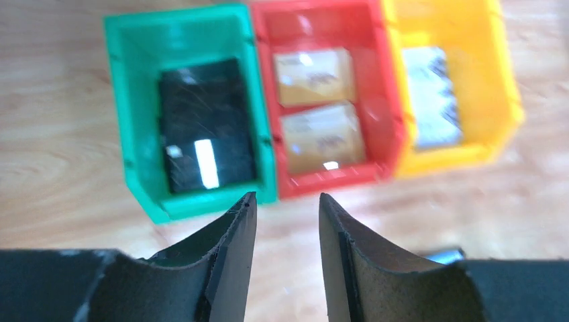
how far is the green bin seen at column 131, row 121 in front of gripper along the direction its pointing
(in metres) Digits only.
0.09
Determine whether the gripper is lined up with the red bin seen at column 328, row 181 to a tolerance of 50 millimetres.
no
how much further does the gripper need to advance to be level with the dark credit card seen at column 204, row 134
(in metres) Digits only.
0.13
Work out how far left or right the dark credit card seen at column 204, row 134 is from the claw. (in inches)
3 left
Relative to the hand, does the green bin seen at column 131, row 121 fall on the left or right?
left
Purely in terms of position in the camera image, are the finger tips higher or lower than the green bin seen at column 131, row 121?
lower
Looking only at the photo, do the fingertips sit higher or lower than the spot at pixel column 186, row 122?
lower
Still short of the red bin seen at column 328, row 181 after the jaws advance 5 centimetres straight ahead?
yes
